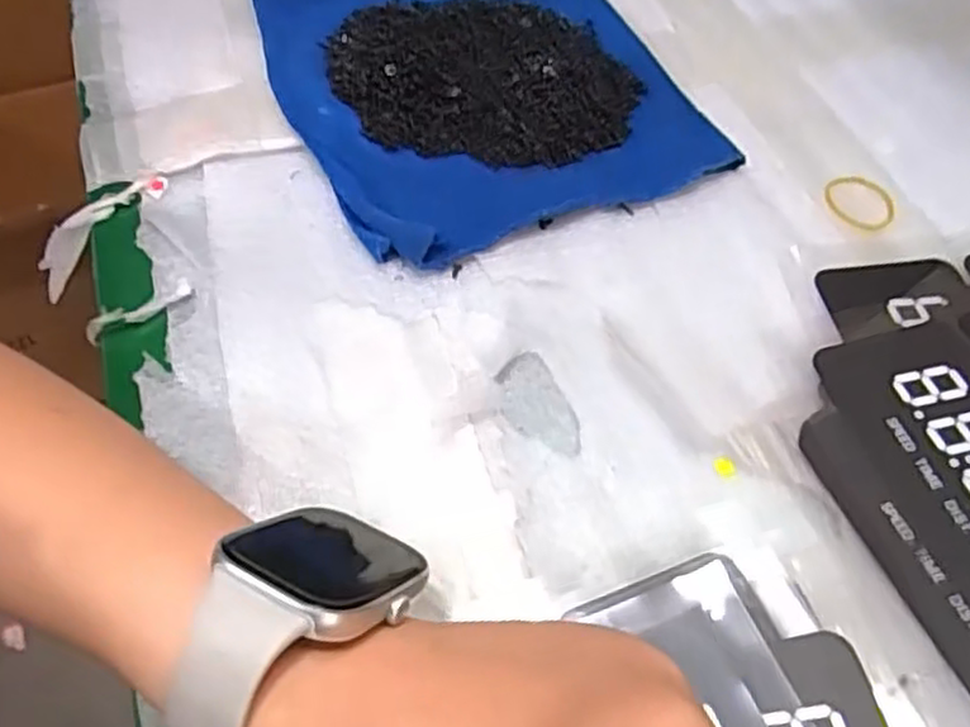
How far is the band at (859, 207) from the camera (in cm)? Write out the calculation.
Endpoints: (823, 187), (894, 218)
Real size ~ 3.2 cm
Apparent size = sqrt((894 - 823)**2 + (218 - 187)**2) = 77 px
Focal length ~ 830 px
Distance = focal length * real size / apparent size = 830 * 3.2 / 77 = 34.5 cm
